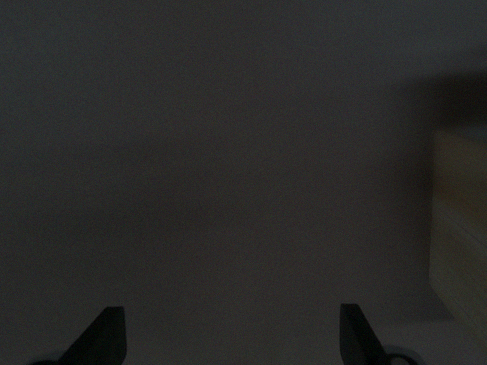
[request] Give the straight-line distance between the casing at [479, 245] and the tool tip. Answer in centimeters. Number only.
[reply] 37.5
